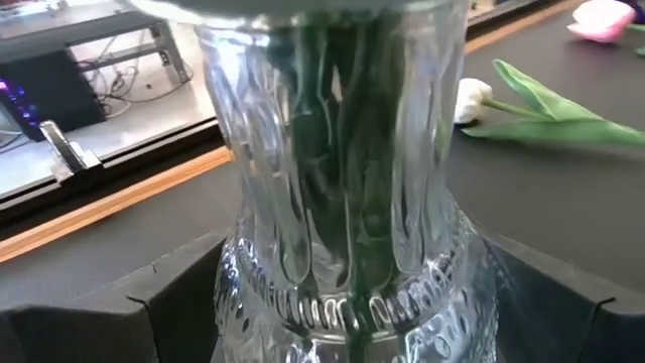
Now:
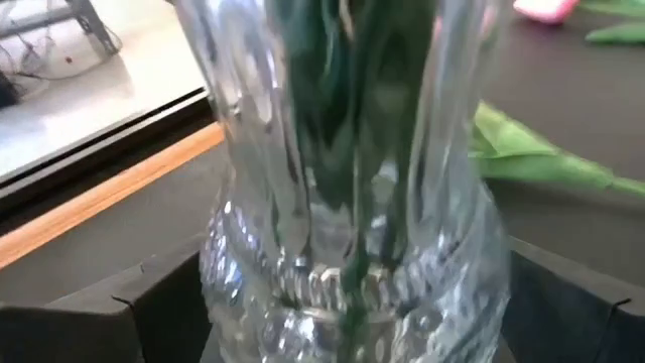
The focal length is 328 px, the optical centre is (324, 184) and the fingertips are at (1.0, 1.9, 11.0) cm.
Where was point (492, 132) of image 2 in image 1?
[549, 104]
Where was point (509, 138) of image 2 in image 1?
[564, 109]
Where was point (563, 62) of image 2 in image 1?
[613, 70]
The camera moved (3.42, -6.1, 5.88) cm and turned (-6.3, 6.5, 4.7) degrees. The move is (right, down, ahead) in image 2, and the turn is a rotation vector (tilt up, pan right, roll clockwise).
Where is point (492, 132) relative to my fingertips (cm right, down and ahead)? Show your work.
Same point in image 1: (549, 104)
Lens distortion: small
Corrected for the turn = (549, 104) rotated by (6.3, -6.5, -4.7) degrees = (496, 55)
Disparity in y = 55 - 132 = -77 px
Pixels from centre = 55 - 184 = -129 px
Depth = (focal length * move down - pixels from centre * move ahead) / disparity = (328 * (-6.1) - (-129) * 5.88) / (-77) = (-2000.8 - (-758.52)) / (-77) = -1242.28 / (-77) = 16.1 cm
Right of the camera = (x - centre x) * depth / focal length = (492 - 324) * 16.1 / 328 = 8.2 cm
Down from the camera = (y - centre y) * depth / focal length = (132 - 184) * 16.1 / 328 = -2.6 cm
From the fingertips = (right, down, depth) - fingertips = (8.2, -2.6, 16.1) - (1.0, 1.9, 11.0) = (7.2, -4.5, 5.1) cm
Between the fingers? no
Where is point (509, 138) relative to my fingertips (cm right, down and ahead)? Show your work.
Same point in image 1: (564, 109)
Lens distortion: small
Corrected for the turn = (564, 109) rotated by (6.3, -6.5, -4.7) degrees = (510, 59)
Disparity in y = 59 - 138 = -79 px
Pixels from centre = 59 - 184 = -125 px
Depth = (focal length * move down - pixels from centre * move ahead) / disparity = (328 * (-6.1) - (-125) * 5.88) / (-79) = (-2000.8 - (-735)) / (-79) = -1265.8 / (-79) = 16.0 cm
Right of the camera = (x - centre x) * depth / focal length = (509 - 324) * 16.0 / 328 = 9.0 cm
Down from the camera = (y - centre y) * depth / focal length = (138 - 184) * 16.0 / 328 = -2.2 cm
From the fingertips = (right, down, depth) - fingertips = (9.0, -2.2, 16.0) - (1.0, 1.9, 11.0) = (8.0, -4.1, 5.0) cm
Between the fingers? no
